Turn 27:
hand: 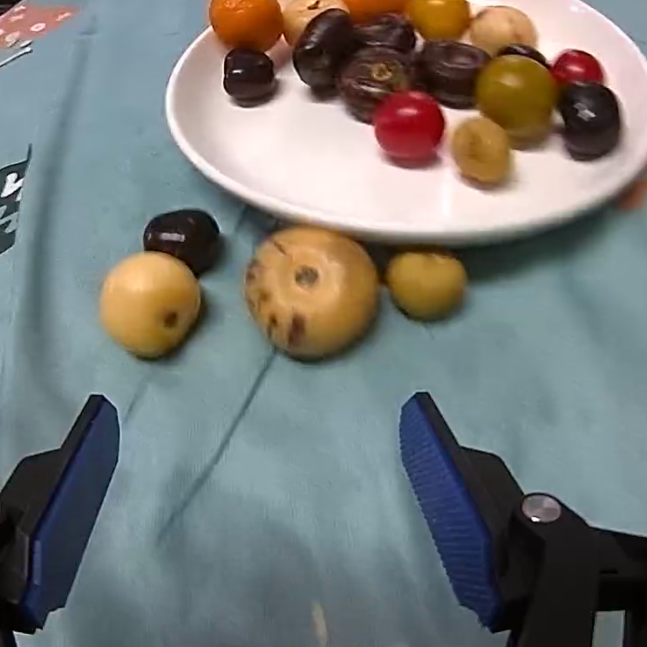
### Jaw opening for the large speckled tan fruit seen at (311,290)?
Just about 1.8 inches.

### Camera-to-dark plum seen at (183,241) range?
About 8.5 inches from the camera.

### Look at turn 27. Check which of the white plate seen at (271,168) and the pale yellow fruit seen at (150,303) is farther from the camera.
I'd go with the white plate.

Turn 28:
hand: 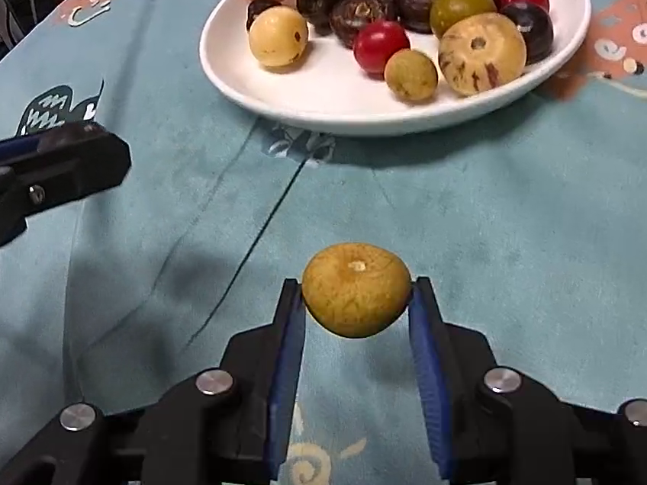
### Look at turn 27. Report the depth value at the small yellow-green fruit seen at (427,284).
Its depth is about 7.0 inches.

